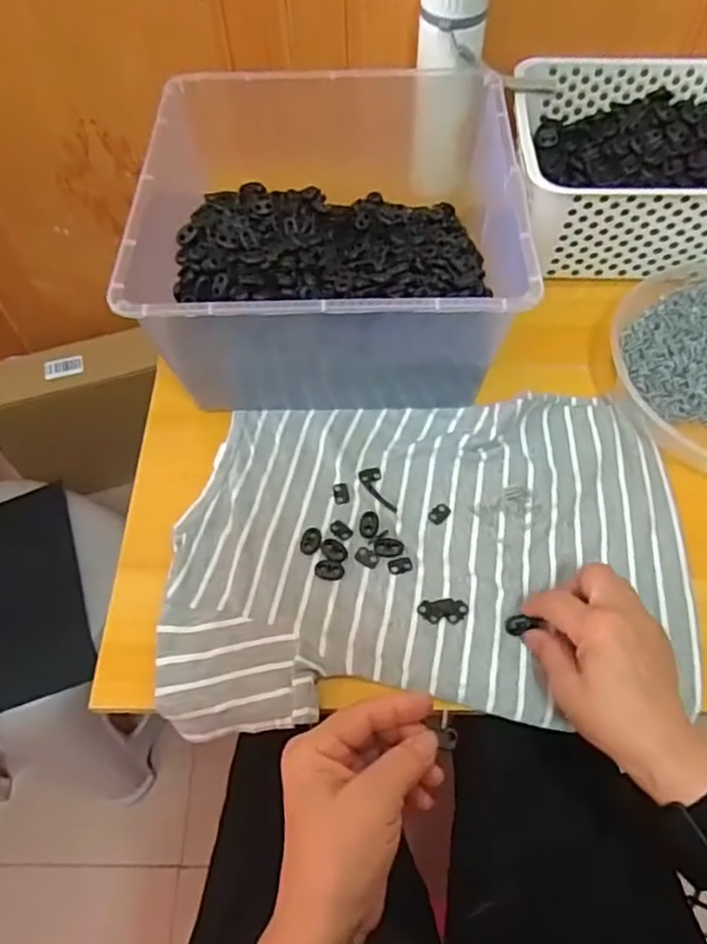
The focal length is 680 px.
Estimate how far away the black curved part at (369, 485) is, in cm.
54.7
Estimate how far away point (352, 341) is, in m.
0.529
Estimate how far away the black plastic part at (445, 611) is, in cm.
49.4
